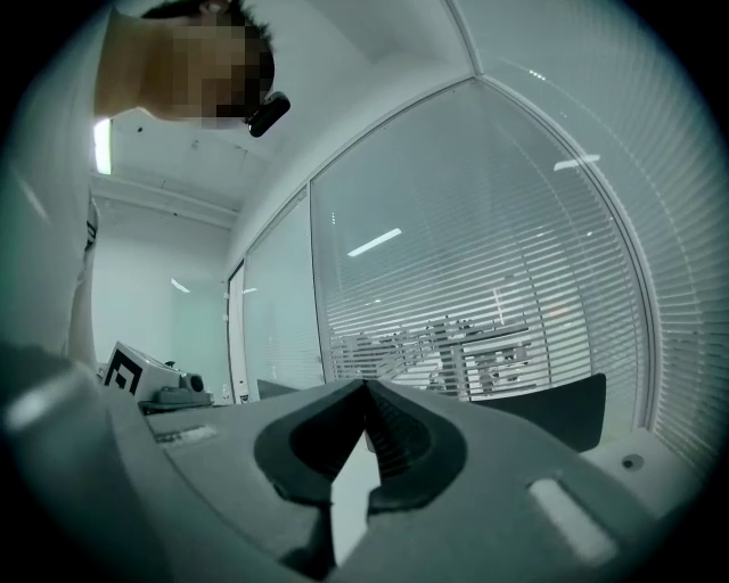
Measure the straight-line distance from the point at (469, 166) to the point at (248, 159).
(a) 126.9 cm
(b) 257.8 cm
b
Measure the straight-line distance from the point at (279, 191) to the point at (327, 272).
(a) 176.1 cm
(b) 114.3 cm
b
Measure the straight-line distance from the point at (444, 327) to the point at (500, 300).
(a) 10.6 cm
(b) 18.6 cm
b
Which object lies further away from the lens, the point at (500, 300) or the point at (279, 191)?
(a) the point at (500, 300)
(b) the point at (279, 191)
b
From where the camera stands, is the point at (469, 166) or the point at (248, 159) closer?
(a) the point at (248, 159)
(b) the point at (469, 166)
b
The point at (327, 272): less than 100 cm from camera?
(a) Yes
(b) No
a
How far from the camera would you say the point at (444, 327) is?
(a) 50.6 cm
(b) 102.1 cm
a
